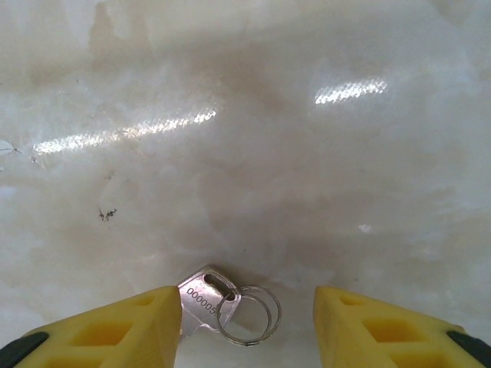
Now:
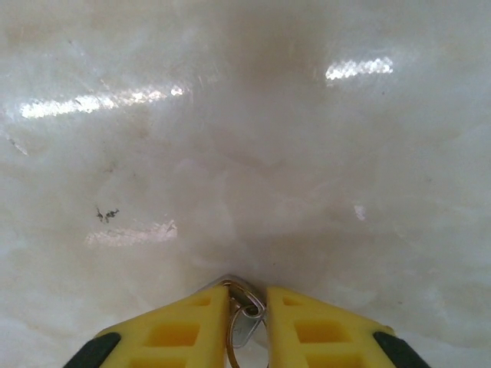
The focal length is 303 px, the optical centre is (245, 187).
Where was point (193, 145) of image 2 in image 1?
[172, 153]
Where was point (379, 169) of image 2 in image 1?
[320, 164]
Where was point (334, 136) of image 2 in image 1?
[282, 140]
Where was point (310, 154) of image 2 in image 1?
[264, 155]
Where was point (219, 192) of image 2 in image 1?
[195, 190]
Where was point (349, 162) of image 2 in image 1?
[296, 160]
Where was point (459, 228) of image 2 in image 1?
[394, 211]
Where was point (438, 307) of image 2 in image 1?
[388, 282]
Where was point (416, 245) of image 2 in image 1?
[361, 227]
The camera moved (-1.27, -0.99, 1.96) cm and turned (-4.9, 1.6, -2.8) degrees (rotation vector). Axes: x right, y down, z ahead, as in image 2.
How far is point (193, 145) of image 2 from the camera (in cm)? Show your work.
Same point in image 1: (172, 153)
Lens distortion: small
Corrected for the turn = (172, 153) rotated by (4.9, -1.6, 2.8) degrees = (164, 122)
Disparity in x = 164 - 193 = -29 px
Pixels from centre = 164 - 245 = -81 px
Depth = (focal length · move right - pixels from centre · move ahead) / disparity = (303 · (-1.27) - (-81) · 1.96) / (-29) = (-384.81 - (-158.76)) / (-29) = -226.05 / (-29) = 7.8 cm
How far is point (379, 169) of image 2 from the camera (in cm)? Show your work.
Same point in image 1: (320, 164)
Lens distortion: small
Corrected for the turn = (320, 164) rotated by (4.9, -1.6, 2.8) degrees = (313, 141)
Disparity in x = 313 - 379 = -66 px
Pixels from centre = 313 - 245 = 68 px
Depth = (focal length · move right - pixels from centre · move ahead) / disparity = (303 · (-1.27) - 68 · 1.96) / (-66) = (-384.81 - 133.28) / (-66) = -518.09 / (-66) = 7.8 cm
